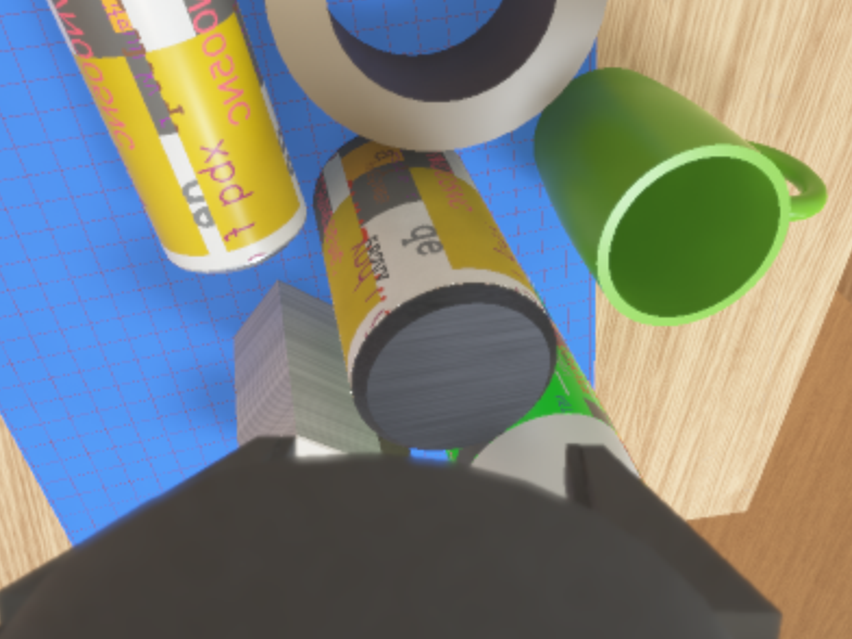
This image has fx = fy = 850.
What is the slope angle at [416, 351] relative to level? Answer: 0 degrees
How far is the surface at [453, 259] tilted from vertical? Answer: 0 degrees
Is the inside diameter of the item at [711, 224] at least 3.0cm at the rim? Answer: yes
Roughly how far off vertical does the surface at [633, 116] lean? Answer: 2 degrees
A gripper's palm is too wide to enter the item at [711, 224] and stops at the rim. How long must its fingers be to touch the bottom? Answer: 8.1cm
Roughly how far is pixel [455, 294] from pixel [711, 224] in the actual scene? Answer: 14.1cm
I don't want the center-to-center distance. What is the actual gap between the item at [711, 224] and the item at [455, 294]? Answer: 2.5cm
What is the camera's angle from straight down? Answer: 38 degrees
